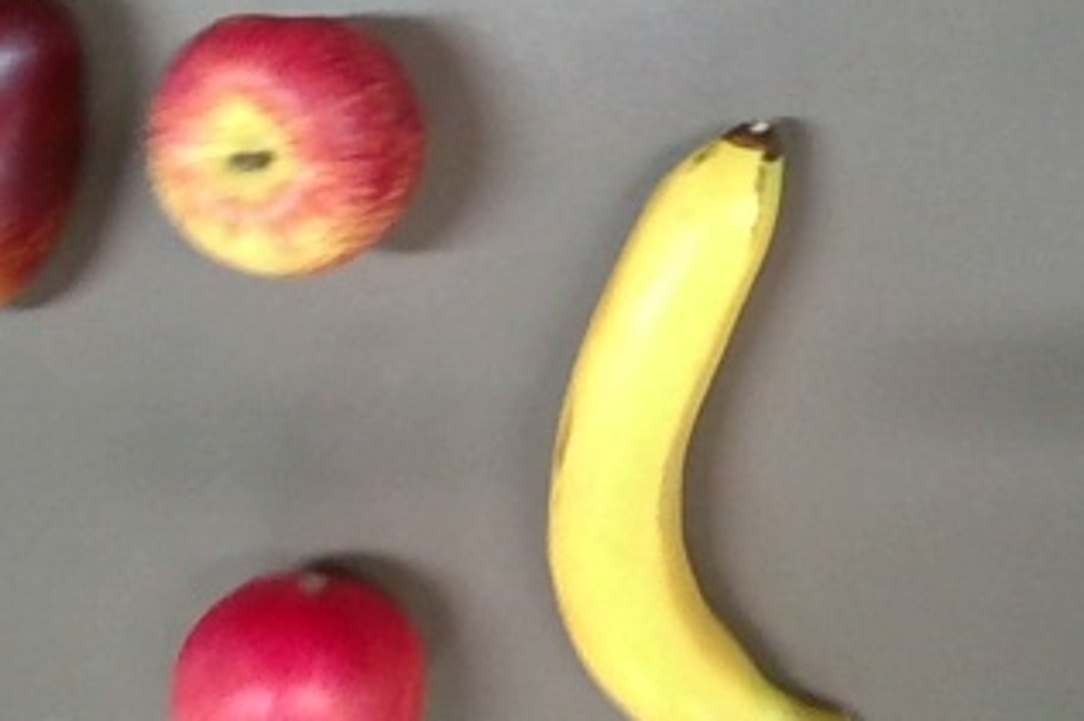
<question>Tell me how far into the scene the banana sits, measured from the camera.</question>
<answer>Around 38.4 cm</answer>
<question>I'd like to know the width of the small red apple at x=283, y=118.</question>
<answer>Around 7.4 cm</answer>
